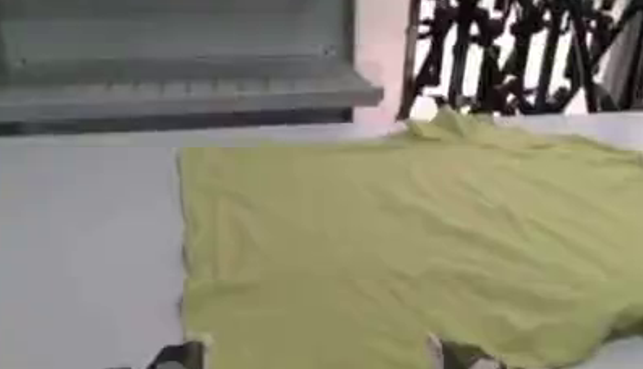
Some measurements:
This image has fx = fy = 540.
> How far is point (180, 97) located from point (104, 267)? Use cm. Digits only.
76.5
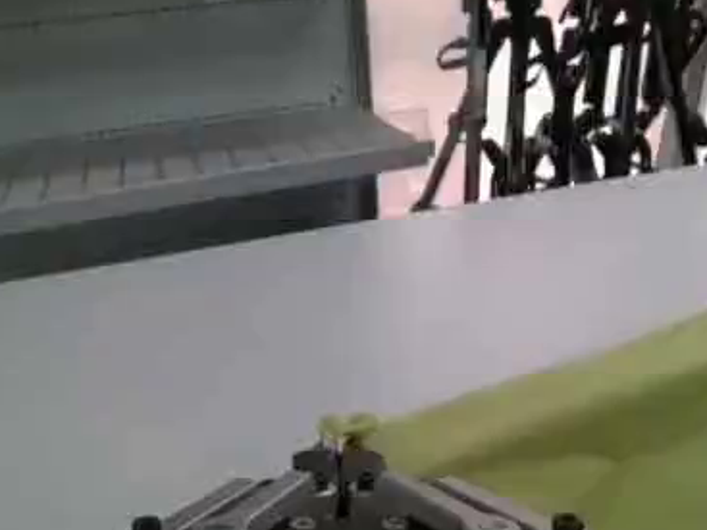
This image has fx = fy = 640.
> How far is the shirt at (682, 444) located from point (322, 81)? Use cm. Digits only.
113.0
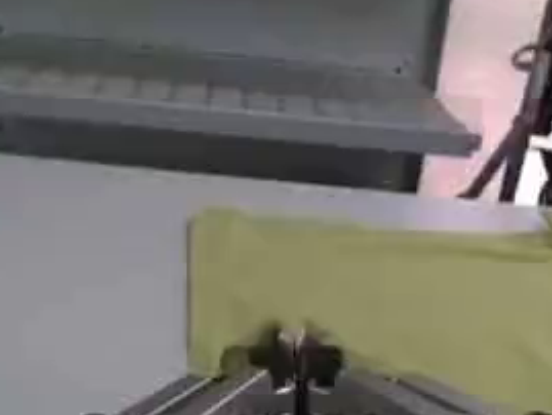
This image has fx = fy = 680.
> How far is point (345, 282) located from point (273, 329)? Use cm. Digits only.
8.0
